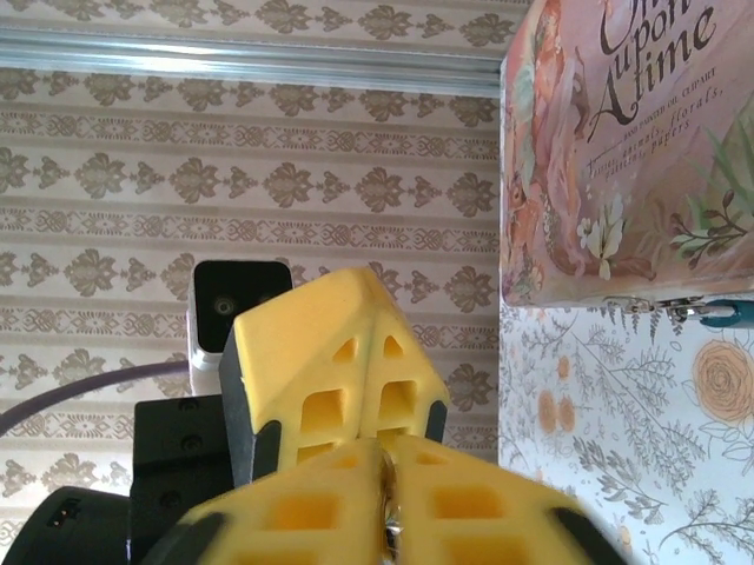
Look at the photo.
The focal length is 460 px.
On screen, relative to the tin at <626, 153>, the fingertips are lower.
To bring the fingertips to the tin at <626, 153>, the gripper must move 91mm to the right, 43mm up and 104mm forward.
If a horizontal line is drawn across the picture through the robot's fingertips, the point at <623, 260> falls above it.
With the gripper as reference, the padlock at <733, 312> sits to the right.
